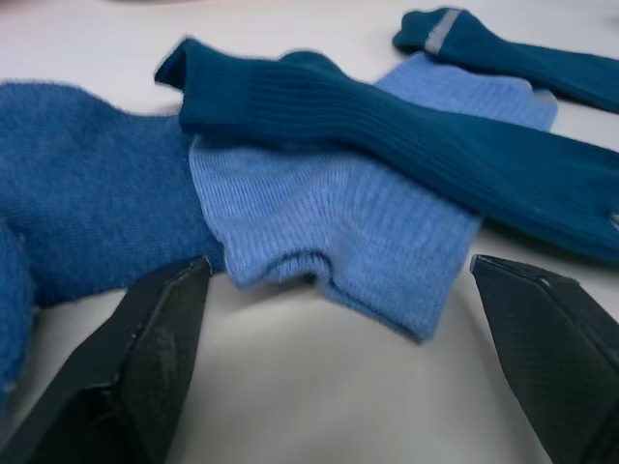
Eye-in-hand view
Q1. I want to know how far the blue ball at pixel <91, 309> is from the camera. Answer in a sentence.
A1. No blue ball in view, so I can't say.

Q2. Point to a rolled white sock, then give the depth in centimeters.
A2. This photo doesn't show any rolled white sock.

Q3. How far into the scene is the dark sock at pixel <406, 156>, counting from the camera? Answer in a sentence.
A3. The dark sock at pixel <406, 156> sits 11.8 centimetres from the camera.

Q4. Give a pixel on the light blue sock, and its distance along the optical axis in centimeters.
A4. <334, 227>, 10.5 centimetres

